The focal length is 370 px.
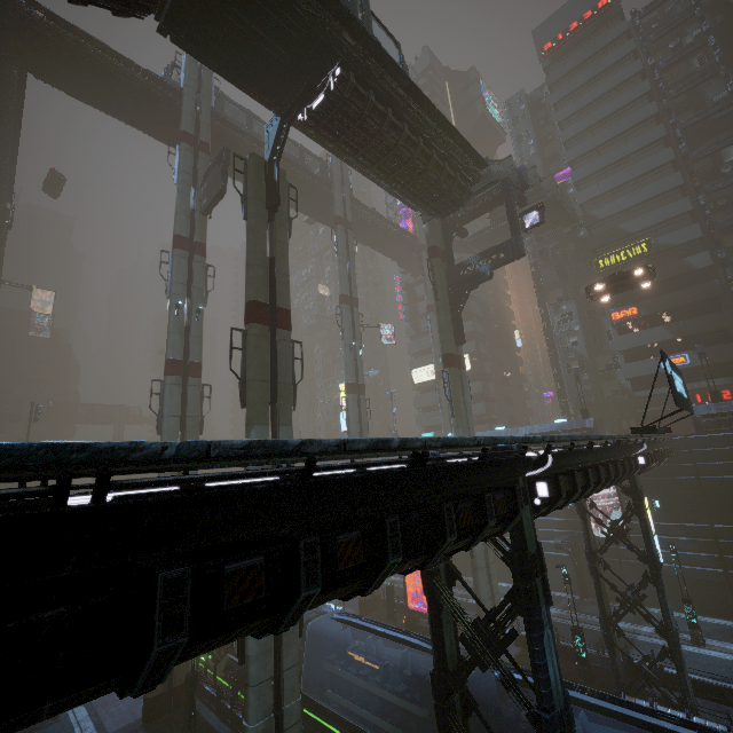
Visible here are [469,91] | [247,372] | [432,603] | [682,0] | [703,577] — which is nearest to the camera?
[432,603]

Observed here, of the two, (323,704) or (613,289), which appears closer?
(323,704)

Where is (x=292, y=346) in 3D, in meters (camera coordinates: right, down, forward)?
(-3.53, -0.96, 17.50)

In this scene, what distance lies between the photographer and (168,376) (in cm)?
2294

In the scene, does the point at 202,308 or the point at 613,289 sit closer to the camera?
the point at 202,308

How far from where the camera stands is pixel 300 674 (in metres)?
17.9

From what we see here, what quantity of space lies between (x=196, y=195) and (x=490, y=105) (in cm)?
6109

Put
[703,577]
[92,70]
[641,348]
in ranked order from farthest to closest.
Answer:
[641,348]
[92,70]
[703,577]

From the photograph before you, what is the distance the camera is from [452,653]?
9523 mm

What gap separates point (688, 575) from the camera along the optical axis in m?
25.6

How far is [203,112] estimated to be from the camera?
29453mm

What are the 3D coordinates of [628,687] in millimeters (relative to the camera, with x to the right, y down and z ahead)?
(13121, 16107, 18375)

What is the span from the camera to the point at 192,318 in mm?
24906

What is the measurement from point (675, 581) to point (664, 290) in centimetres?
2638

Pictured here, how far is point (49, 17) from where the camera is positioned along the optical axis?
24.3m

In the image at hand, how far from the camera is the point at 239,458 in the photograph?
578 centimetres

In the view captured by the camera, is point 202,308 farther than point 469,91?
No

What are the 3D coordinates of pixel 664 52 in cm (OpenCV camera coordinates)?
(3389, -3571, 4162)

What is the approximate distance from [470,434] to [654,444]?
10467 millimetres

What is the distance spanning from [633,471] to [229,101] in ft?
137

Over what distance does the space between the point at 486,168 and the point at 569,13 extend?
43276 mm

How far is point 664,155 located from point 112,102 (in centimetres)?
5169

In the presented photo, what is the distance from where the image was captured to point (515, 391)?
2322 inches
